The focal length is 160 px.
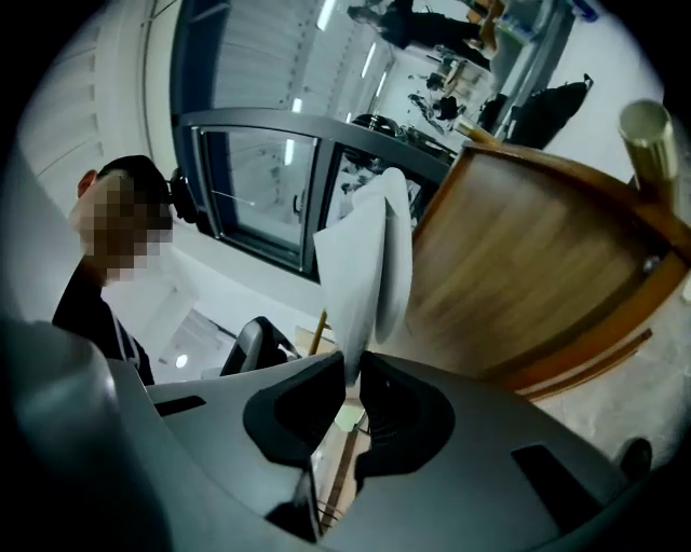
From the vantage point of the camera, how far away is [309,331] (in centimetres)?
123.7

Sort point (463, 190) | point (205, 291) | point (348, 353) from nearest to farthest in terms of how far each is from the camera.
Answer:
point (348, 353) → point (463, 190) → point (205, 291)

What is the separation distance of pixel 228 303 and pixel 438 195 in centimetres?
180.5

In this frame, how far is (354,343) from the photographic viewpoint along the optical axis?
104 millimetres

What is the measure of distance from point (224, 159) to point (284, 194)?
1.602 ft

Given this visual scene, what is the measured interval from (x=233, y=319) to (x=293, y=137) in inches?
80.84

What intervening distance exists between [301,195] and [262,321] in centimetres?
82.8

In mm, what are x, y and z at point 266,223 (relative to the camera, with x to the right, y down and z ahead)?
(-585, -356, 1036)

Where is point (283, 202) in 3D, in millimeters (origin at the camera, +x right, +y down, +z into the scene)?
(-393, -428, 875)

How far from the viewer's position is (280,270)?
1.13m

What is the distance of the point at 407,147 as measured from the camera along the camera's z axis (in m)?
0.47

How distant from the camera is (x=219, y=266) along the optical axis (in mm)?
1008

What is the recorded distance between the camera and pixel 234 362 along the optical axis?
0.14 m

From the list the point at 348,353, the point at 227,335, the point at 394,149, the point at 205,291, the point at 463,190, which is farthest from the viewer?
the point at 227,335

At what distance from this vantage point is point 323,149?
1.832 ft

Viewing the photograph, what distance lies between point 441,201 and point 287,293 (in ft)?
3.36

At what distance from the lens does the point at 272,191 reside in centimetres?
83.4

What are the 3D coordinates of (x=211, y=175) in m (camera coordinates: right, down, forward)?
(-0.870, -0.624, 0.740)

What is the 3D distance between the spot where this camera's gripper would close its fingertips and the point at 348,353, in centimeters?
0.6

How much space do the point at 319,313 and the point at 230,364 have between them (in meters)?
0.91

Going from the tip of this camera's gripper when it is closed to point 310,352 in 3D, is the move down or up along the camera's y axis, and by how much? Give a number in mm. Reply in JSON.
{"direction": "down", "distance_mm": 211}

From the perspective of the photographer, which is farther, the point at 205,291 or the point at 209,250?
the point at 205,291

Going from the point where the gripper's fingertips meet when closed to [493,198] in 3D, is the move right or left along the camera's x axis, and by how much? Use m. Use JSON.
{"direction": "right", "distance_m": 0.157}

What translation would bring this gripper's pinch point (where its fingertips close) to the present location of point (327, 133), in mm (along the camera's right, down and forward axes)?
(-77, -581, 385)

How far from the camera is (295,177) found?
0.74m

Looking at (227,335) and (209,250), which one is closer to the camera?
(209,250)

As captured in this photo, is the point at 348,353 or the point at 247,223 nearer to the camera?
the point at 348,353
